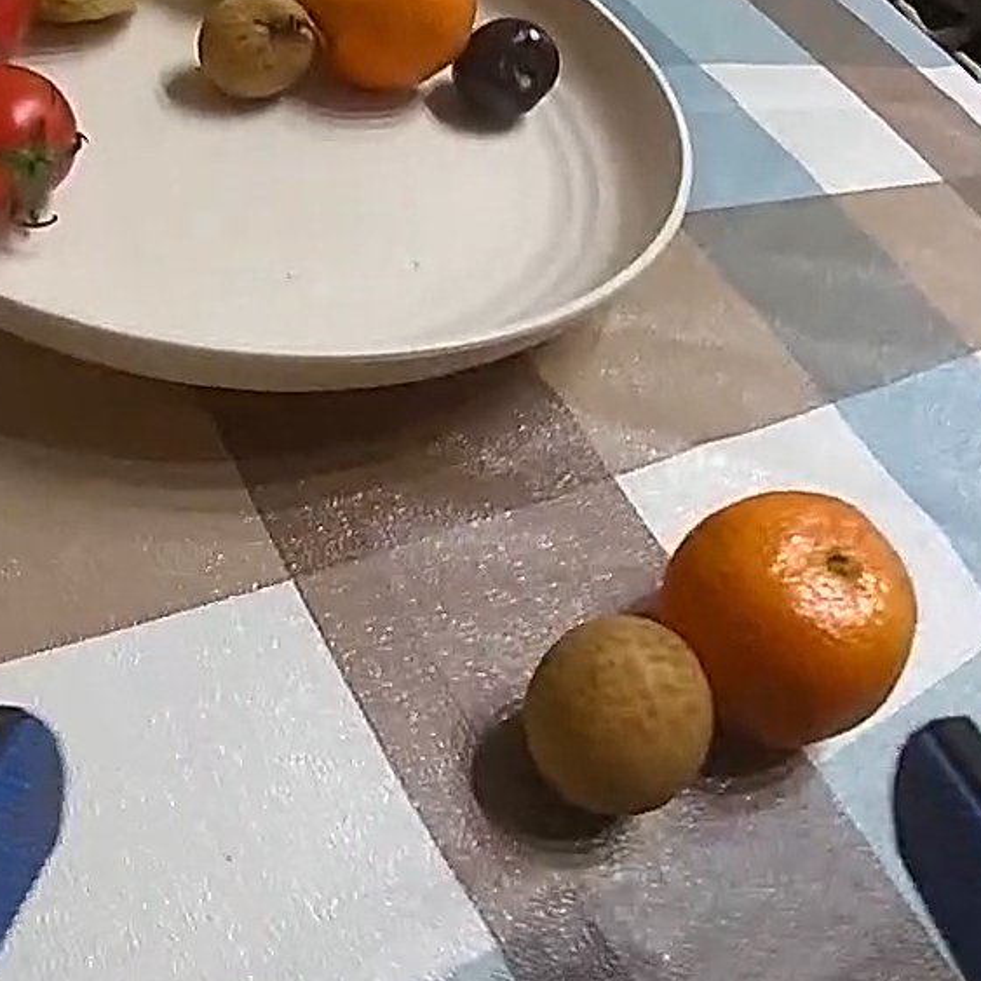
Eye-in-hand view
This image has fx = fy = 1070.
right or left: where does the cream plate seen at <244, 302> have to go to get to the small tan round fruit seen at <619, 715>? -> right
Compared with the small tan round fruit seen at <619, 715>, is the cream plate seen at <244, 302> down or up in the picture? -> up
Does the small tan round fruit seen at <619, 715> measure over 1 cm across? -> Yes
